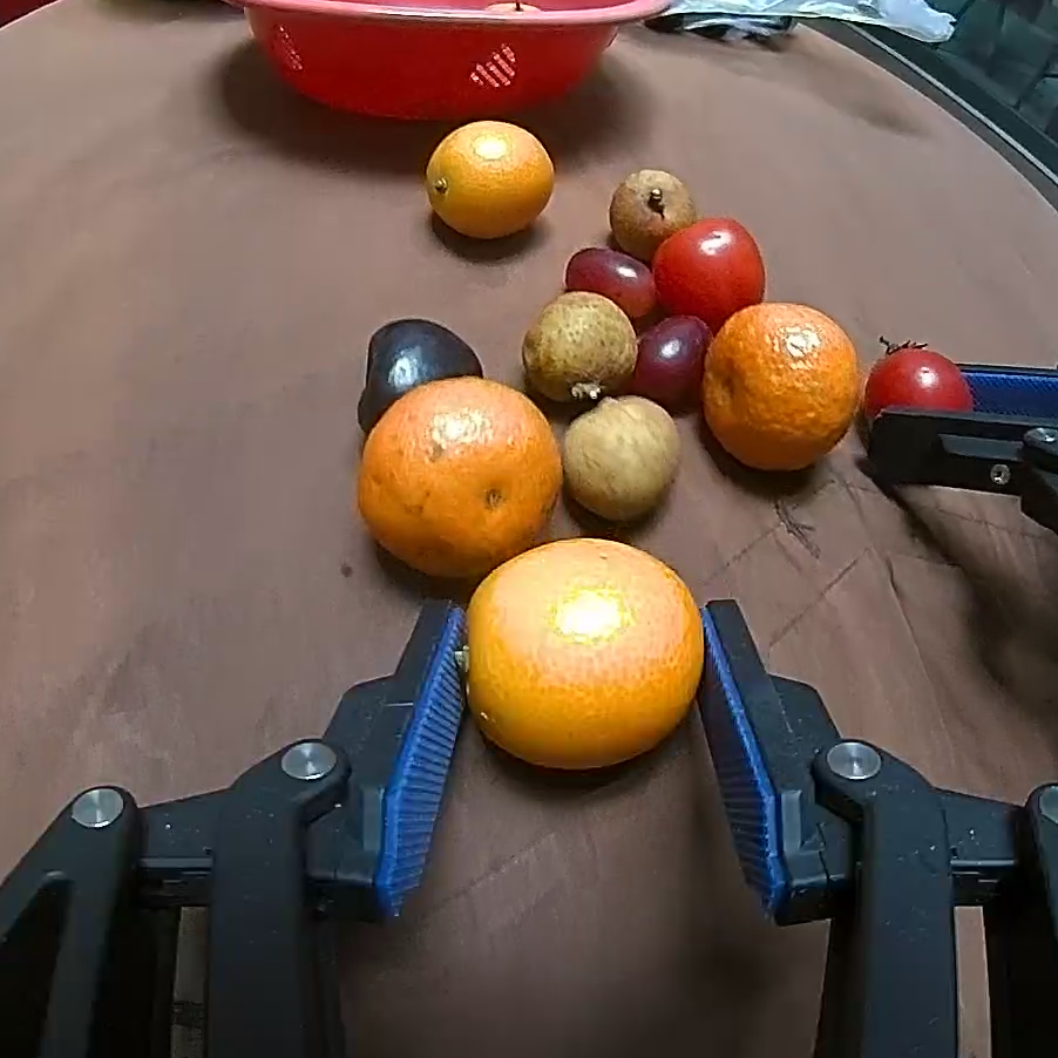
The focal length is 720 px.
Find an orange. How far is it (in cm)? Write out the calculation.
Location: (584, 652)
Opposite edges: (467, 655), (704, 655)
Size in the image = 704 - 467 = 237 px
Actual size ≈ 3.6 cm
Distance from the camera = focal length × actual size / size in the image = 720 × 3.6 / 237 = 10.9 cm
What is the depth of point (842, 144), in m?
0.325
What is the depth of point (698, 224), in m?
0.188
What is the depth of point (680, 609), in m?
0.110
